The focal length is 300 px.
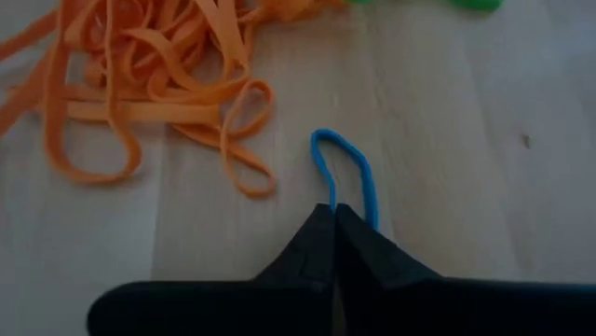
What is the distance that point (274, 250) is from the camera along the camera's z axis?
4.17 inches

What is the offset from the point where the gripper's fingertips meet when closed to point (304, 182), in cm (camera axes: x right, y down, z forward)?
(-0.9, -1.4, 0.5)

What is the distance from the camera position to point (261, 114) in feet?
0.394

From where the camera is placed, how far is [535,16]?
14.1 centimetres

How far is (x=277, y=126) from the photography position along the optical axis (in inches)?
4.74

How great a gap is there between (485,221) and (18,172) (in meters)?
0.175

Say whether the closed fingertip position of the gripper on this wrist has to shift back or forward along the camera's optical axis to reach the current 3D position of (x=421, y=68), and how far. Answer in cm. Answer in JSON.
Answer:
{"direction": "forward", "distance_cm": 2.1}

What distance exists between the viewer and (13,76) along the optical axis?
4.90 inches

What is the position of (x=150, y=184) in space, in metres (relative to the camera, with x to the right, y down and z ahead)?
(-0.056, 0.006, 0.112)

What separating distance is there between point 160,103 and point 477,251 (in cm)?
12.7

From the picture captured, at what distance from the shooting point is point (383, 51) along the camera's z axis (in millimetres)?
133

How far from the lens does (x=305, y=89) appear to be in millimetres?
126

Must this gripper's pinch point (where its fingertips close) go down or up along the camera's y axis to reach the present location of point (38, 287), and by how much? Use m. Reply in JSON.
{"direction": "down", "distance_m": 0.021}

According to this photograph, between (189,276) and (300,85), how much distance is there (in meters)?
0.084

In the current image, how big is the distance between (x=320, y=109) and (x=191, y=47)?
57 millimetres

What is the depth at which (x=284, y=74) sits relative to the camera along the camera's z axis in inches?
5.03

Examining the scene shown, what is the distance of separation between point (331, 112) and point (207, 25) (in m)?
0.059

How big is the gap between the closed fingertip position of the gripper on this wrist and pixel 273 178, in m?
0.026

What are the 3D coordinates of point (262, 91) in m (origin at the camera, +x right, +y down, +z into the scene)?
(-0.016, -0.032, 0.123)

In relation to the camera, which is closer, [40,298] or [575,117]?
[40,298]

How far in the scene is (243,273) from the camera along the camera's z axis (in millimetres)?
103

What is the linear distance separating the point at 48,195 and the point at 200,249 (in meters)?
0.061

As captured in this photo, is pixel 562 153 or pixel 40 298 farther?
pixel 562 153

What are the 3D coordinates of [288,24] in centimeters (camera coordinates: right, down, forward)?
(-0.6, -6.5, 13.5)
